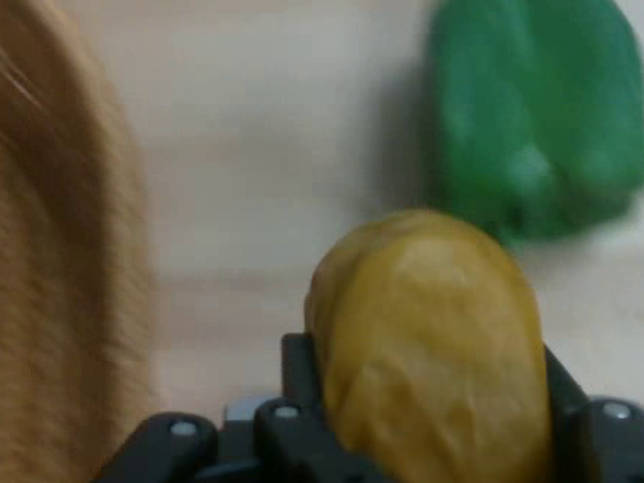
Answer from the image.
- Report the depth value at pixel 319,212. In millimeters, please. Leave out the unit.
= 338
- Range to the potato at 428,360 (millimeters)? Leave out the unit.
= 146
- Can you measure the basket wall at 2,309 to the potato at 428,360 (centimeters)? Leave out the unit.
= 21.5
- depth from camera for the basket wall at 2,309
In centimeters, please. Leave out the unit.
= 31.5
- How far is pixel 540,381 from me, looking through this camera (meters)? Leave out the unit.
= 0.150
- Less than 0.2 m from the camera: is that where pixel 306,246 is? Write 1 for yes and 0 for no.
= 0
